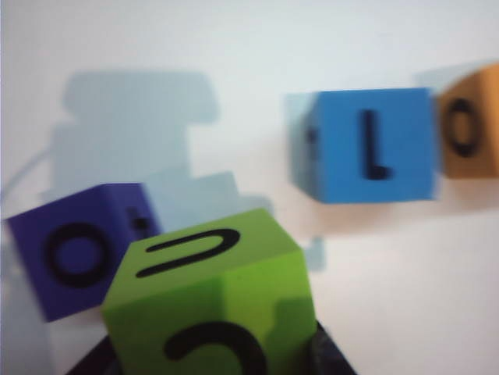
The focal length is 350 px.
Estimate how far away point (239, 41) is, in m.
0.207
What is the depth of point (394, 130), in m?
0.155
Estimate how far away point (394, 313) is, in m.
0.207
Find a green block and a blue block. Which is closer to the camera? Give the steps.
Green block: at (210, 297), depth: about 8.0 cm
Blue block: at (73, 240), depth: about 16.0 cm
Depths: 8.0 < 16.0
Closer to the camera: green block
